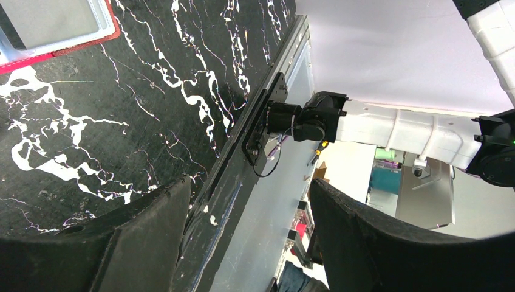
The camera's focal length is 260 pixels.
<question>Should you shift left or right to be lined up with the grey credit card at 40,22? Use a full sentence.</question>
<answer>Relative to my fingers, the grey credit card at 40,22 is on my left.</answer>
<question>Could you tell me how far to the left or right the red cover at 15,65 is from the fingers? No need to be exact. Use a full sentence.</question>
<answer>Measured left/right from the fingertips, the red cover at 15,65 sits 150 mm to the left.</answer>
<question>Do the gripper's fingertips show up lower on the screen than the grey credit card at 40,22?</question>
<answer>Yes.</answer>
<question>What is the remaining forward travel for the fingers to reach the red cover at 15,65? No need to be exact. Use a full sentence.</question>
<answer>The red cover at 15,65 lies ahead of the gripper tips, along the gripper axis, by 65 mm.</answer>
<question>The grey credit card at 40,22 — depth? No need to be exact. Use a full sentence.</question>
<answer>The depth of the grey credit card at 40,22 is 162 mm.</answer>
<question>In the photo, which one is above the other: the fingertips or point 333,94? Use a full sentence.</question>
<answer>Point 333,94 appears above the fingertips in the photo.</answer>
